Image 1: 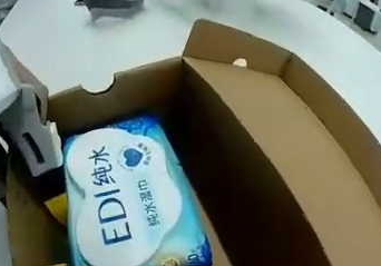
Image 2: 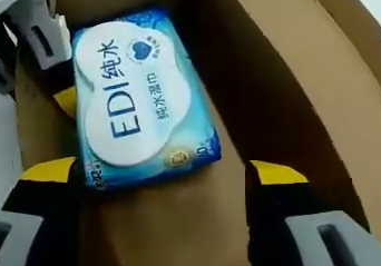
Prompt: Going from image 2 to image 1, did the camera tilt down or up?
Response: Up

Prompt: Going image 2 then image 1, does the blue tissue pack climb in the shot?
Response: No

